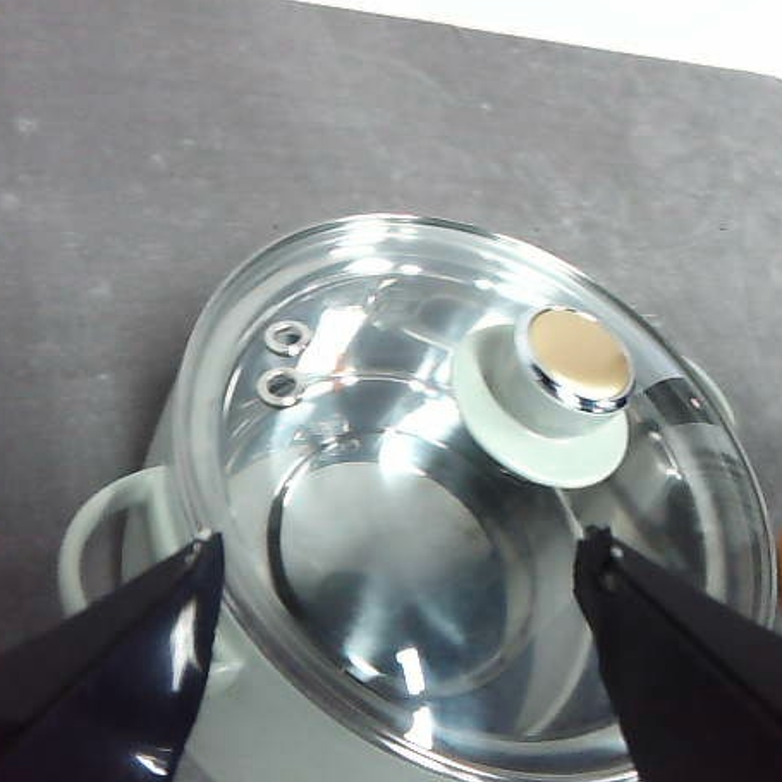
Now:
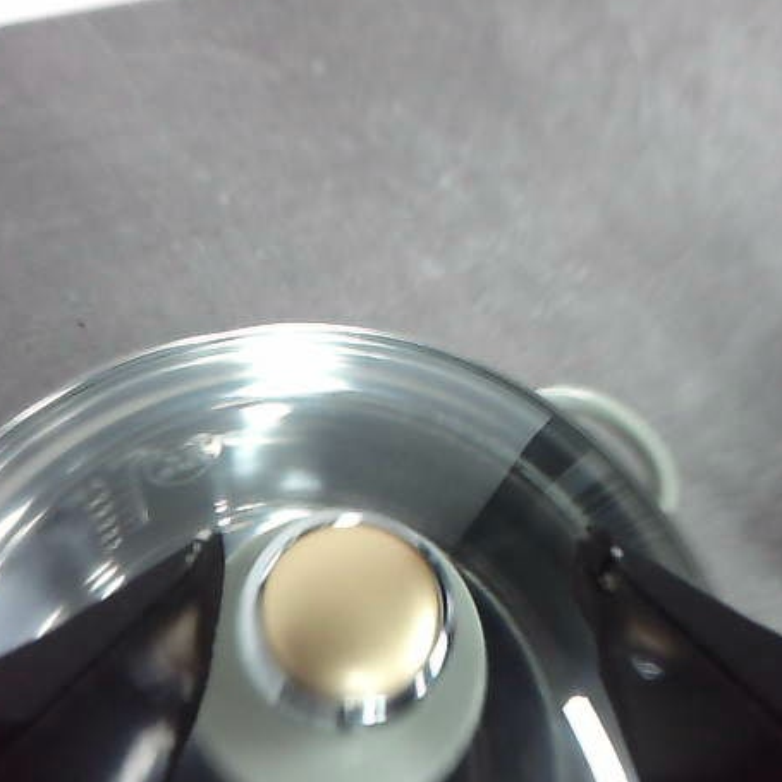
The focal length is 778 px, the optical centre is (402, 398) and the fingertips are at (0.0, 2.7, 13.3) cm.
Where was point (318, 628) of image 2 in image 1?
[563, 356]
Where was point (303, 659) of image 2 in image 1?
[554, 367]
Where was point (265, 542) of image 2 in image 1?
[523, 310]
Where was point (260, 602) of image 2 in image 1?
[528, 330]
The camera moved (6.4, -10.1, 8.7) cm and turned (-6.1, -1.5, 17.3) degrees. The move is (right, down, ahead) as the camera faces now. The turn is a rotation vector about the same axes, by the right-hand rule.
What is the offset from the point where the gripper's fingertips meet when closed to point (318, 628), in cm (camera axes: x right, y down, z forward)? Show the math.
Same point in image 1: (563, 356)
Lens distortion: small
With the camera's turn undone = (563, 356) rotated by (6.1, 1.5, -17.3) degrees = (554, 223)
Shift in y = 223 - 628 = -405 px
Pixels from centre = 223 - 398 = -175 px
Depth = (focal length * move down - pixels from centre * move ahead) / shift = (778 * (-10.1) - (-175) * 8.7) / (-405) = (-7857.8 - (-1522.5)) / (-405) = -6335.3 / (-405) = 15.6 cm
Right of the camera = (x - centre x) * depth / focal length = (318 - 402) * 15.6 / 778 = -1.7 cm
Down from the camera = (y - centre y) * depth / focal length = (628 - 398) * 15.6 / 778 = 4.6 cm
From the fingertips = (right, down, depth) - fingertips = (-1.7, 4.6, 15.6) - (0.0, 2.7, 13.3) = (-1.7, 1.9, 2.3) cm
Between the fingers? no
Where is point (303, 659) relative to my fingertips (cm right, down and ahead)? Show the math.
Same point in image 1: (554, 367)
Lens distortion: small
With the camera's turn undone = (554, 367) rotated by (6.1, 1.5, -17.3) degrees = (548, 236)
Shift in y = 236 - 659 = -423 px
Pixels from centre = 236 - 398 = -162 px
Depth = (focal length * move down - pixels from centre * move ahead) / shift = (778 * (-10.1) - (-162) * 8.7) / (-423) = (-7857.8 - (-1409.4)) / (-423) = -6448.4 / (-423) = 15.2 cm
Right of the camera = (x - centre x) * depth / focal length = (303 - 402) * 15.2 / 778 = -1.9 cm
Down from the camera = (y - centre y) * depth / focal length = (659 - 398) * 15.2 / 778 = 5.1 cm
From the fingertips = (right, down, depth) - fingertips = (-1.9, 5.1, 15.2) - (0.0, 2.7, 13.3) = (-1.9, 2.4, 1.9) cm
Between the fingers? no
